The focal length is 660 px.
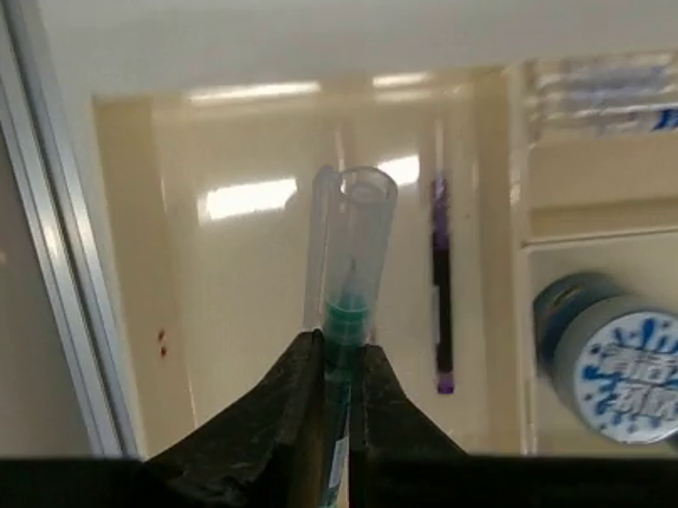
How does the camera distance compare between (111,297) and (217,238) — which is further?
(217,238)

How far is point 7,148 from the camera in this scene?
1.140 ft

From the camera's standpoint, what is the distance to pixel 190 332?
0.344 meters

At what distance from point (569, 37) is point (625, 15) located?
0.029 meters

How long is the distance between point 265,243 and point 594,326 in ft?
0.532

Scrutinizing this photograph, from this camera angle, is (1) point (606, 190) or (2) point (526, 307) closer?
(2) point (526, 307)

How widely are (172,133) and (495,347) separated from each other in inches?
7.47

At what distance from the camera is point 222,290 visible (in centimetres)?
34.0

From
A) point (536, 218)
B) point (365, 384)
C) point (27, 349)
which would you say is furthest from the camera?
point (27, 349)

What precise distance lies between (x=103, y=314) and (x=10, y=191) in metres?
0.079

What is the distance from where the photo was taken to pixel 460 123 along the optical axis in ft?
1.071

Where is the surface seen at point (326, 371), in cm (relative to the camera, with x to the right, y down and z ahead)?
(-0.2, 2.3, 12.8)

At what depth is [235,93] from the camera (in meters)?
0.323

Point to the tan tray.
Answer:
(521, 207)

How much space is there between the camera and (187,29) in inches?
12.73

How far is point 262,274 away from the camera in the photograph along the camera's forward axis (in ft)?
1.112

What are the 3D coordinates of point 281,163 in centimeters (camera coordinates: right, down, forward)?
(-2.8, -4.5, 33.0)

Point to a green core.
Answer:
(343, 248)

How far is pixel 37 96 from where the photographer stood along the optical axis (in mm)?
338
